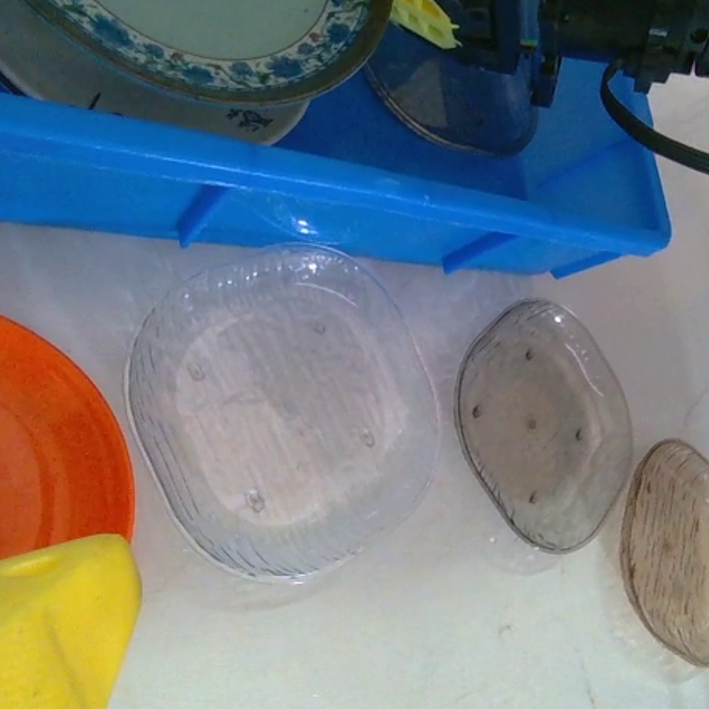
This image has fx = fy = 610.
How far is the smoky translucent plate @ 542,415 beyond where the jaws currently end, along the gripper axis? For the fingertips to be even with the smoky translucent plate @ 542,415, the arm must advance 26.5 cm.
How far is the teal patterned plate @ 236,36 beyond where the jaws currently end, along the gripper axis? For the fingertips to be even with the teal patterned plate @ 236,36, the arm must advance 19.2 cm.
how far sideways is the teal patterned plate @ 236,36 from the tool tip With respect to the gripper tips, the lateral displacement of the teal patterned plate @ 236,36 is 7.9 cm left.
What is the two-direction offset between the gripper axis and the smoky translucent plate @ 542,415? The in-plane displacement from the gripper axis to the smoky translucent plate @ 542,415 amounts to 6.9 cm right and 14.4 cm down.
